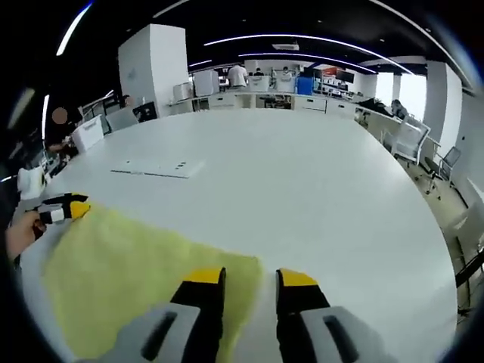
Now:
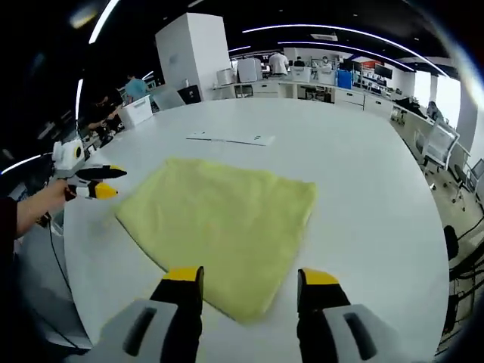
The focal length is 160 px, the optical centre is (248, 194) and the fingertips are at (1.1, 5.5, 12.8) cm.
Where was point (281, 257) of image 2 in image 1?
out of view
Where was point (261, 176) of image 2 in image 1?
[166, 241]
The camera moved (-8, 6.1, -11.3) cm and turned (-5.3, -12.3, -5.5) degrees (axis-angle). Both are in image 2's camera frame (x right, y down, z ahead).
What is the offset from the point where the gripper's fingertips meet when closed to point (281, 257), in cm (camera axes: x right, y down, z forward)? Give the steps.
In image 1: out of view, so can't triangulate
Depth ≈ 17.0 cm
Right of the camera ≈ 3.8 cm
Down from the camera ≈ 7.3 cm
Offset = (right, down, depth) - fingertips = (3.8, 7.3, 17.0) - (1.1, 5.5, 12.8) = (2.7, 1.8, 4.2) cm
If I closed now, would that point be between the fingertips? no
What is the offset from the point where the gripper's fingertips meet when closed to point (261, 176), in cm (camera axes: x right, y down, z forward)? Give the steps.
In image 1: (166, 241)
Lens distortion: too large to triangulate
Depth ≈ 28.3 cm
Right of the camera = (x - centre x) · depth / focal length = (261 - 248) · 28.3 / 160 = 2.3 cm
Down from the camera = (y - centre y) · depth / focal length = (176 - 194) · 28.3 / 160 = -3.2 cm
Offset = (right, down, depth) - fingertips = (2.3, -3.2, 28.3) - (1.1, 5.5, 12.8) = (1.2, -8.7, 15.5) cm
If I closed now, would that point be between the fingertips? no
